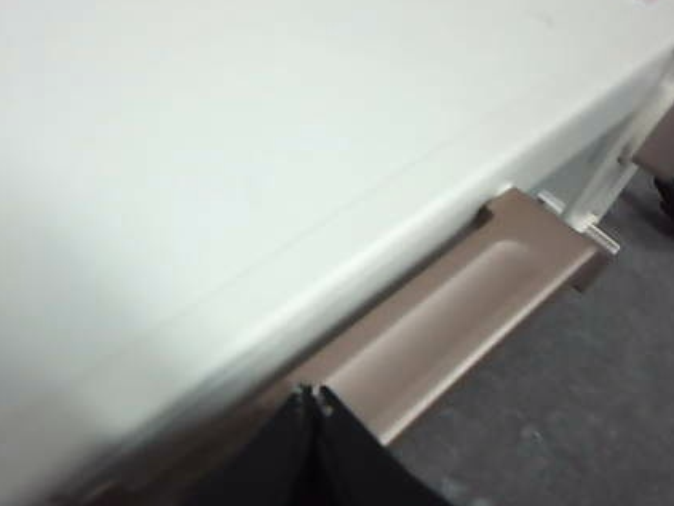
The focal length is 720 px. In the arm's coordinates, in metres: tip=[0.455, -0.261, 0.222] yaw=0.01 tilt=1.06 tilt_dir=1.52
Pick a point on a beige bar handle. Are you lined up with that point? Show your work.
Beige bar handle: pixel (460, 315)
Spot straight below the gripper: (317, 440)
Error right in the picture: about 0.033 m
Error up in the picture: about 0.036 m
Picture right, in the arm's axes = (cos(yaw), sin(yaw)) = (cos(0.01), sin(0.01)) = (1.000, 0.010)
Picture up, in the arm's axes = (-sin(yaw), cos(yaw)) = (-0.010, 1.000)
Move = error right * picture right + error up * picture up = 0.033 * (1.000, 0.010) + 0.036 * (-0.010, 1.000) = (0.033, 0.036) m
New position = tip + move = (0.455, -0.261) + (0.033, 0.036) = (0.488, -0.225) m
Distance to move = sqrt(0.033^2 + 0.036^2) = 0.049 m
Lined up (within 0.02 m)? 0.049 >= 0.02, so no
